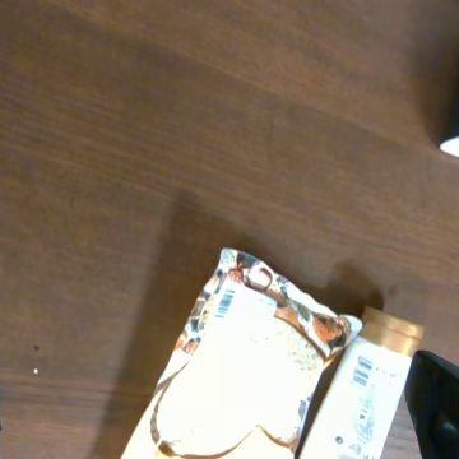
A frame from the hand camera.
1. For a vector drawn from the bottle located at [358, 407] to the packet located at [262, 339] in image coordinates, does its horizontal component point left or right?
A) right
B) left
B
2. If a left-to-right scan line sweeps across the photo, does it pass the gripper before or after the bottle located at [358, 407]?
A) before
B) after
A
